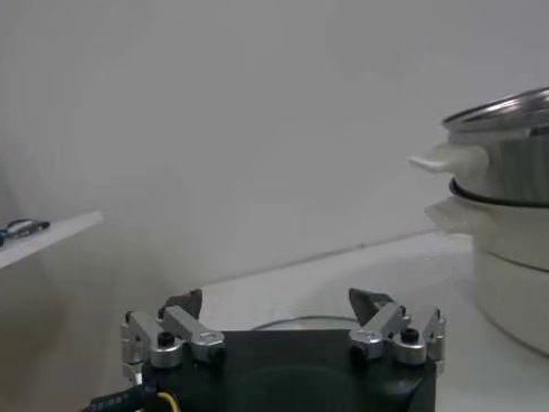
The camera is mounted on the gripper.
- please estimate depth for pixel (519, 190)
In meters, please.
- approx. 0.301 m
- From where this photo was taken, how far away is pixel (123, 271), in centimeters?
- approx. 77.9 cm
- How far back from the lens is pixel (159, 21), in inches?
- approx. 26.4 in
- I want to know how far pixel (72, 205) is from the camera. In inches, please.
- approx. 29.7 in
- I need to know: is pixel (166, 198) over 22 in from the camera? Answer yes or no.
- yes
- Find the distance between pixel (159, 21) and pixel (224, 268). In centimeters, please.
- approx. 48.8 cm
